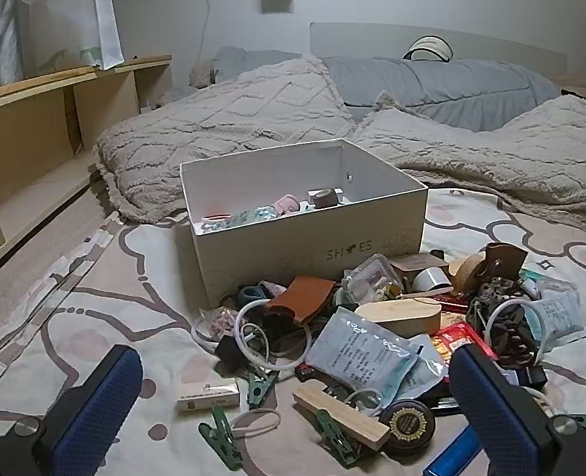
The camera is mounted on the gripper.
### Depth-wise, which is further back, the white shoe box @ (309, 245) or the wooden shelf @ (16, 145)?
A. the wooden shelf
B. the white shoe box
A. the wooden shelf

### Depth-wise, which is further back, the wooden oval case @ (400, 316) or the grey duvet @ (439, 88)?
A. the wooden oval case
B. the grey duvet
B. the grey duvet

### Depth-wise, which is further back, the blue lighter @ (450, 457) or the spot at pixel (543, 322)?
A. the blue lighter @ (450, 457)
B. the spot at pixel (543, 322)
B. the spot at pixel (543, 322)

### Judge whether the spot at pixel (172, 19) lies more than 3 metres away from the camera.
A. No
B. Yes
A. No

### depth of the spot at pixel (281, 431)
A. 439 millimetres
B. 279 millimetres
B. 279 millimetres

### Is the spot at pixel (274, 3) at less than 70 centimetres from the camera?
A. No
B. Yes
A. No

